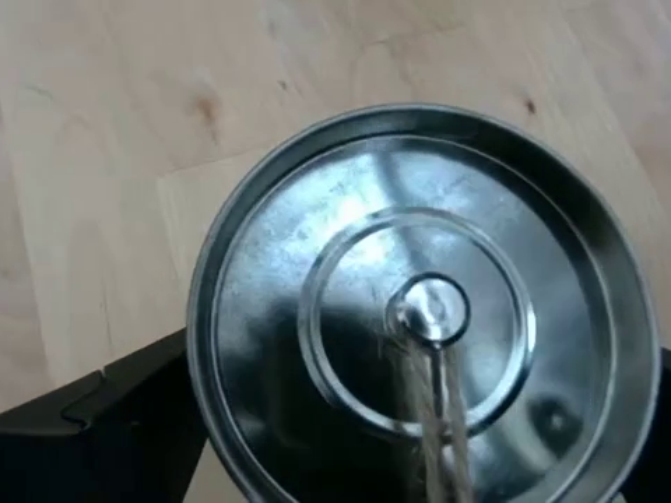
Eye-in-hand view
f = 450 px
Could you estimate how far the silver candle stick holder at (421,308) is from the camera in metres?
Roughly 0.082 metres.
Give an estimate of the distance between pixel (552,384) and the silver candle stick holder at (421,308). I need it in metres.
Roughly 0.029 metres.
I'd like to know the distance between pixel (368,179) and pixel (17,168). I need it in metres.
Roughly 0.158 metres.
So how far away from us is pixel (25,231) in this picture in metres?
Roughly 0.174 metres.
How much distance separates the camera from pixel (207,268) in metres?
Roughly 0.083 metres.
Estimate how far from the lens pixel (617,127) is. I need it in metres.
Roughly 0.199 metres.
